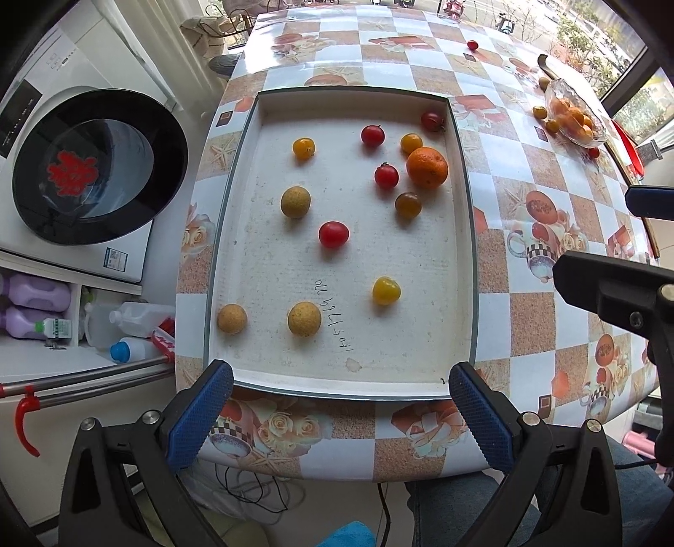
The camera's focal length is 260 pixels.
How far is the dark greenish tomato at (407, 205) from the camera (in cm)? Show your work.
Actual size ~ 2.4 cm
Endpoints: (401, 193), (414, 218)
Size in pixels = sqrt((414 - 401)**2 + (218 - 193)**2) = 28 px
Depth = focal length * actual size / size in pixels = 260 * 2.4 / 28 = 22.3 cm
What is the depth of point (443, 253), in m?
0.219
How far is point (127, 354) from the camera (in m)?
0.553
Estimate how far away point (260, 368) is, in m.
0.213
